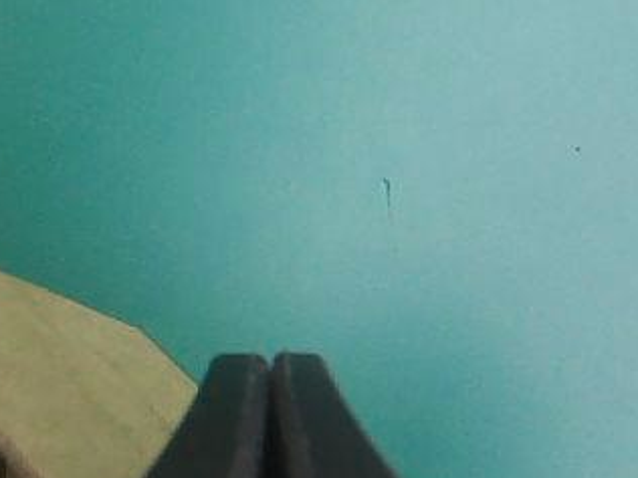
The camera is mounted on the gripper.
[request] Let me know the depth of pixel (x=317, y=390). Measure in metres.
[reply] 0.109
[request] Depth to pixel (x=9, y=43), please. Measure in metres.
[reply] 0.319
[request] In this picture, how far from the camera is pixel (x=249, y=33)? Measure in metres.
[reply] 0.312
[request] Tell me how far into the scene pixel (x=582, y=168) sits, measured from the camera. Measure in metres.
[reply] 0.297
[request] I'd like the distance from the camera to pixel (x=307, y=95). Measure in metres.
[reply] 0.308
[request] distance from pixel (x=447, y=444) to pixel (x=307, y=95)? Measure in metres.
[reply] 0.111
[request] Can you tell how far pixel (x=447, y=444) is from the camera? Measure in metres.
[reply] 0.293
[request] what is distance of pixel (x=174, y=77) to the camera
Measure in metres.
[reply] 0.313
